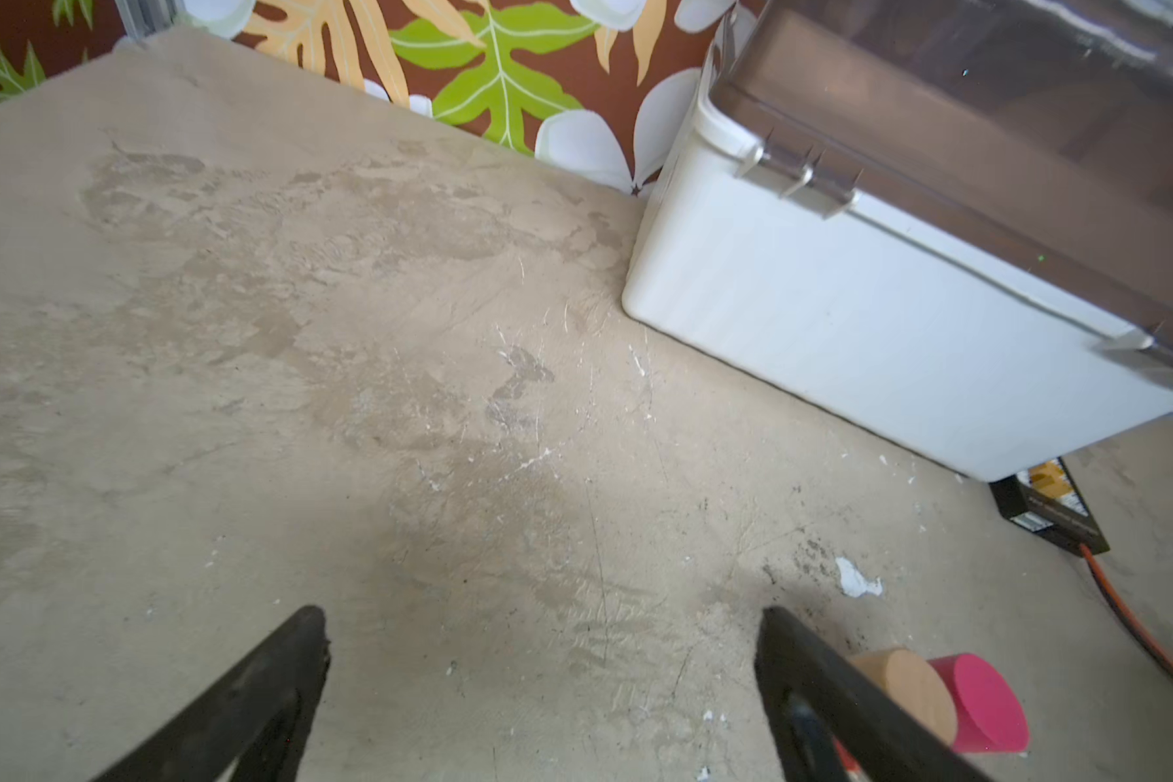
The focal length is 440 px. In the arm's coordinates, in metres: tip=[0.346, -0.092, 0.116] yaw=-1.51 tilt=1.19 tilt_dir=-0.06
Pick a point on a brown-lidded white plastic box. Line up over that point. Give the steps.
Brown-lidded white plastic box: at (869, 322)
Spot straight below the gripper: (459, 705)
Error right in the image ≈ 0.213 m
Error up in the image ≈ 0.174 m
Image right, in the arm's axes = (cos(yaw), sin(yaw)) = (cos(-1.51), sin(-1.51)) = (0.061, -0.998)
Image up, in the arm's axes = (-sin(yaw), cos(yaw)) = (0.998, 0.061)
Move = error right × image right + error up × image up = 0.213 × (0.061, -0.998) + 0.174 × (0.998, 0.061) = (0.187, -0.202) m
New position = tip + move = (0.346, -0.092) + (0.187, -0.202) = (0.533, -0.294) m
Length of the move = √(0.187² + (-0.202)²) = 0.275 m
Already lined up (within 0.02 m)? 0.275 ≥ 0.02, so no
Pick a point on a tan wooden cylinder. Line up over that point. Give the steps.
Tan wooden cylinder: at (916, 688)
Spot straight below the gripper: (459, 705)
Error right in the image ≈ 0.158 m
Error up in the image ≈ 0.002 m
Image right, in the arm's axes = (cos(yaw), sin(yaw)) = (cos(-1.51), sin(-1.51)) = (0.061, -0.998)
Image up, in the arm's axes = (-sin(yaw), cos(yaw)) = (0.998, 0.061)
Move = error right × image right + error up × image up = 0.158 × (0.061, -0.998) + 0.002 × (0.998, 0.061) = (0.012, -0.158) m
New position = tip + move = (0.346, -0.092) + (0.012, -0.158) = (0.358, -0.250) m
Length of the move = √(0.012² + (-0.158)²) = 0.158 m
Already lined up (within 0.02 m)? 0.158 ≥ 0.02, so no
